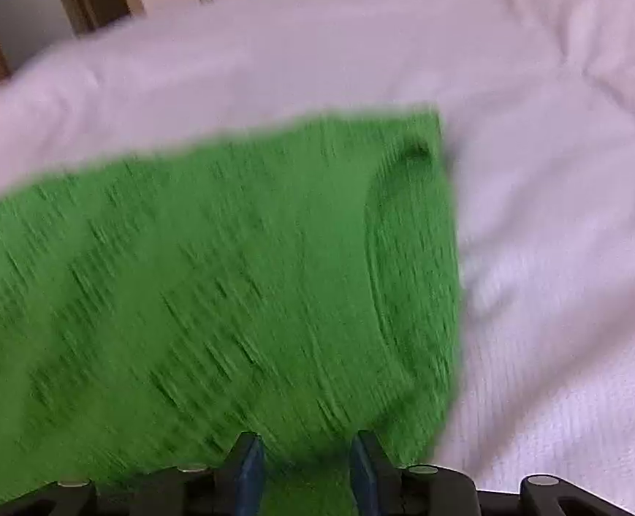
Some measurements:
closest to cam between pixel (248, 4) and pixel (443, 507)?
pixel (443, 507)
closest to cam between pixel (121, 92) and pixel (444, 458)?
pixel (444, 458)
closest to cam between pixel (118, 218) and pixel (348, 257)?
pixel (348, 257)
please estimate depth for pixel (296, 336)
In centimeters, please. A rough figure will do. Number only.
20
